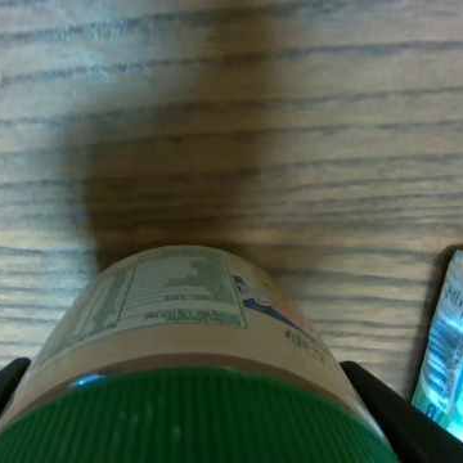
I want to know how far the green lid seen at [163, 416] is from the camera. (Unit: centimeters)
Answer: 5.5 centimeters
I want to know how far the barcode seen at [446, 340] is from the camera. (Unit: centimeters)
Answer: 12.0 centimeters
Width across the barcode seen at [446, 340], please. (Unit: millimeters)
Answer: 11 millimeters
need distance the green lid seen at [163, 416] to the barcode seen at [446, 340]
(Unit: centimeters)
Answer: 10.2 centimeters
